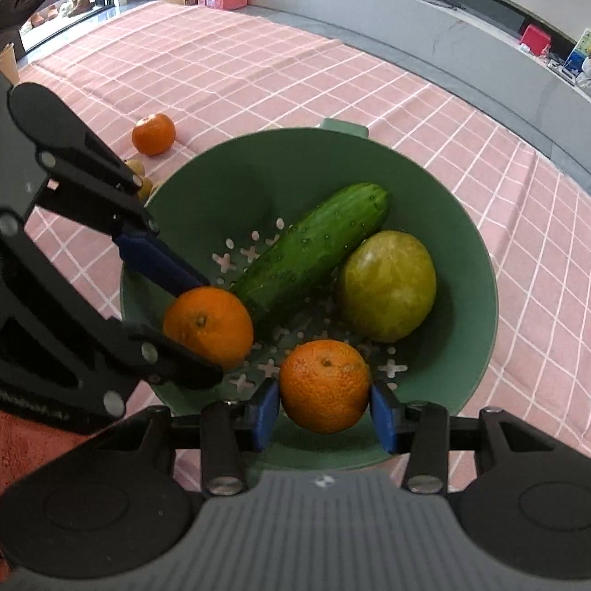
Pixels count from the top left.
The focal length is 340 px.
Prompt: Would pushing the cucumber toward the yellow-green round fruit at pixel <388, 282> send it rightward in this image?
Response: Yes.

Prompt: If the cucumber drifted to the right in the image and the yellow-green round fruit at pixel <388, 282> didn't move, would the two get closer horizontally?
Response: Yes.

